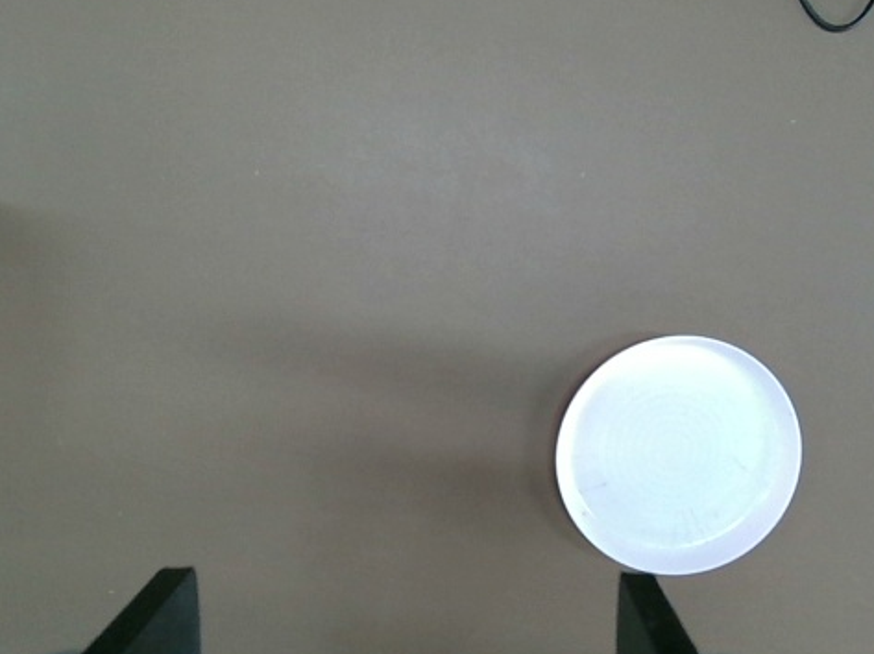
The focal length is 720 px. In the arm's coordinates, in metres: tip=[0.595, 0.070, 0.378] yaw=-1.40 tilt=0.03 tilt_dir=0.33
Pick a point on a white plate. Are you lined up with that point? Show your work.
White plate: at (677, 442)
Spot straight below the gripper: (446, 365)
Error right in the picture ≈ 0.177 m
Error up in the picture ≈ -0.061 m
Picture right, in the arm's axes = (cos(yaw), sin(yaw)) = (cos(-1.40), sin(-1.40)) = (0.170, -0.985)
Picture up, in the arm's axes = (-sin(yaw), cos(yaw)) = (0.985, 0.170)
Move = error right * picture right + error up * picture up = 0.177 * (0.170, -0.985) + (-0.061) * (0.985, 0.170) = (-0.030, -0.185) m
New position = tip + move = (0.595, 0.070) + (-0.030, -0.185) = (0.565, -0.115) m
Length of the move = sqrt((-0.030)^2 + (-0.185)^2) = 0.187 m
Lined up (within 0.02 m)? 0.187 >= 0.02, so no
